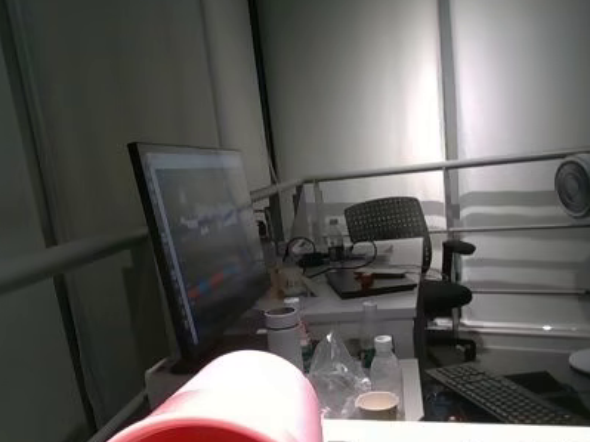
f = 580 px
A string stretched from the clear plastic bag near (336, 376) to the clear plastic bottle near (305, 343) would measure 0.108 meters.
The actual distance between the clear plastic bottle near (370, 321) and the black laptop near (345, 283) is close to 0.335 meters.
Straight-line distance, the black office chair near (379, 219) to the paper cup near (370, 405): 1.977 meters.
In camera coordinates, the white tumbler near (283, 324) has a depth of 1.088 meters.
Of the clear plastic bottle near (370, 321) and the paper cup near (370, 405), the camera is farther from the clear plastic bottle.
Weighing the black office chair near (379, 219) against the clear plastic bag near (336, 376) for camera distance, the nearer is the clear plastic bag.
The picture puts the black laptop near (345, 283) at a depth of 1.692 meters.
